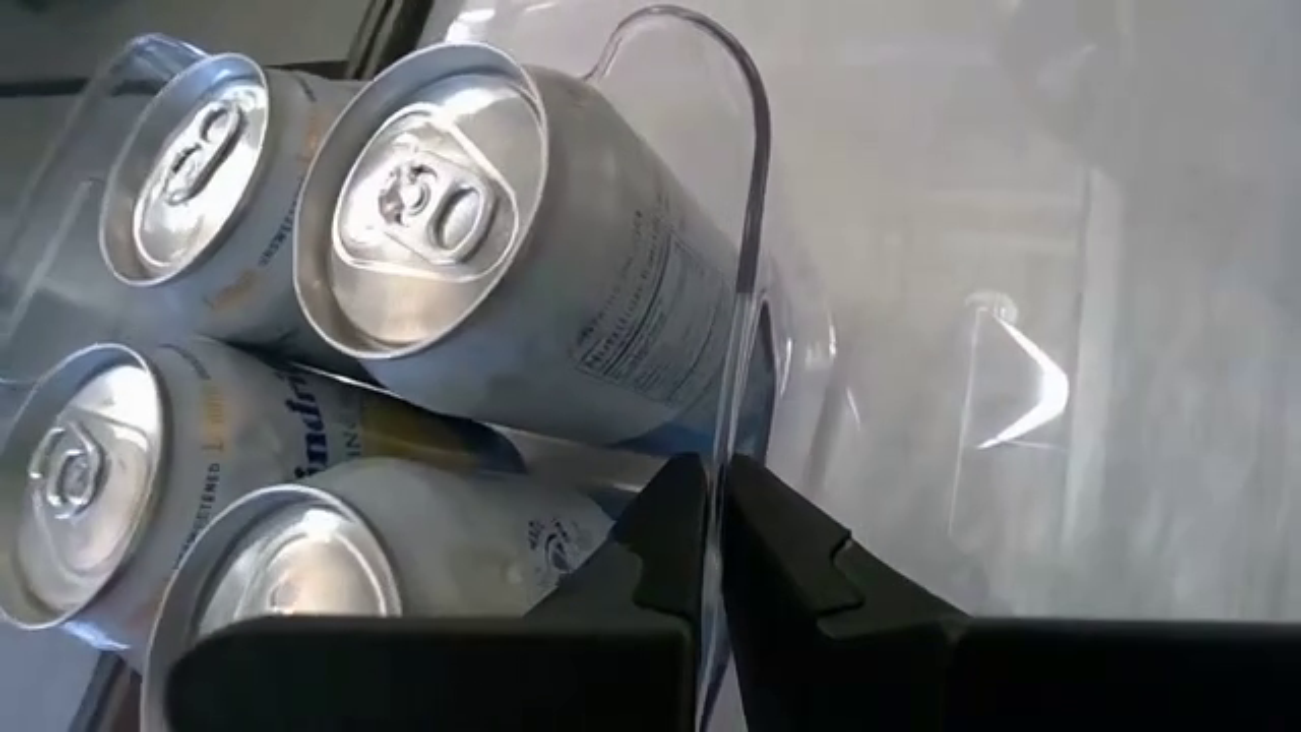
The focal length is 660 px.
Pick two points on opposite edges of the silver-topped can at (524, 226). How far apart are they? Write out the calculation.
True size ≈ 6.0 cm
Edges: (483, 420), (558, 74)
Apparent size = √((558 − 483)² + (420 − 74)²) = 354 px
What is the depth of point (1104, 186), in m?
0.199
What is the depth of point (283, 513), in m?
0.109
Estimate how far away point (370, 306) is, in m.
0.110
